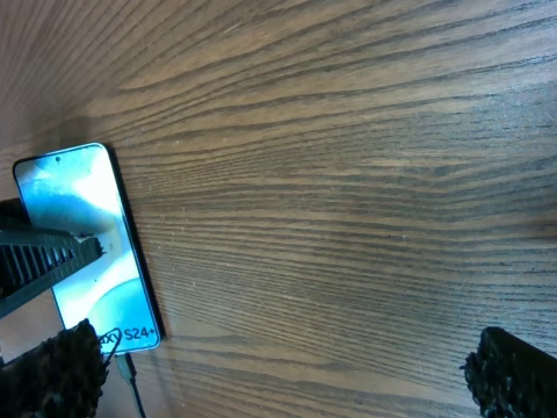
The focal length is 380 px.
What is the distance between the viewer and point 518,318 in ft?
0.400

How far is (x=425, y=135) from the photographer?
0.127 metres

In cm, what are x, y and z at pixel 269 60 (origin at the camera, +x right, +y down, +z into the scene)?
(-0.4, -6.4, 16.2)

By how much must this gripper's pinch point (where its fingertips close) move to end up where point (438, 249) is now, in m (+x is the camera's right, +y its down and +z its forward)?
(0.054, -0.020, 0.039)

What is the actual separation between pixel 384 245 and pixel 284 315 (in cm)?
7.5

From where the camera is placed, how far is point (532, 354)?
0.244 feet

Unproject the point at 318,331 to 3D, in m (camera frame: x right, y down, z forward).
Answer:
(0.020, 0.060, 0.185)

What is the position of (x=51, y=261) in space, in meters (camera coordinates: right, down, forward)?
(-0.147, 0.034, 0.250)

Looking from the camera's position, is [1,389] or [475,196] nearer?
[1,389]

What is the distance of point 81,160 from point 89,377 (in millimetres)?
219

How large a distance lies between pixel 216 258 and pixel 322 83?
0.122m

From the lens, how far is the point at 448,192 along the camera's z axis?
4.98 inches

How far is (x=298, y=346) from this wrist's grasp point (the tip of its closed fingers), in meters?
0.109

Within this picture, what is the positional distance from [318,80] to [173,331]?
0.714 feet

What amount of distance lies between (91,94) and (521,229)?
27.7cm

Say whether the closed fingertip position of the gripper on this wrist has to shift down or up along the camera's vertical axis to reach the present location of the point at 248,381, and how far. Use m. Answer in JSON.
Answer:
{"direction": "down", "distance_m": 0.073}

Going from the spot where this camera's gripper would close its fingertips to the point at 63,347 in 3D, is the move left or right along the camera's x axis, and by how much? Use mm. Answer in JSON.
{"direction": "left", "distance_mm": 49}

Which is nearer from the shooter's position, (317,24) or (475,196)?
(475,196)

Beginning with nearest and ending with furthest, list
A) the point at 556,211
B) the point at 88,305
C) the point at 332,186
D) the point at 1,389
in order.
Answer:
the point at 1,389, the point at 556,211, the point at 332,186, the point at 88,305

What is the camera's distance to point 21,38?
0.327 m

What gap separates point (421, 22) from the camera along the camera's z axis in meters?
0.118

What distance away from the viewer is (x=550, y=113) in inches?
4.02

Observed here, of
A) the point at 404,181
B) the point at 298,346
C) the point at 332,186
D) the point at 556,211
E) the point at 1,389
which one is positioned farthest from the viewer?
the point at 298,346

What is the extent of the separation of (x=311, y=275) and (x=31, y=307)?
522mm

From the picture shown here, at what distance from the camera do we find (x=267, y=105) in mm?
169

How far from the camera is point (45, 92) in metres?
0.323

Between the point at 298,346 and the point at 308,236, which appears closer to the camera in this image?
the point at 308,236
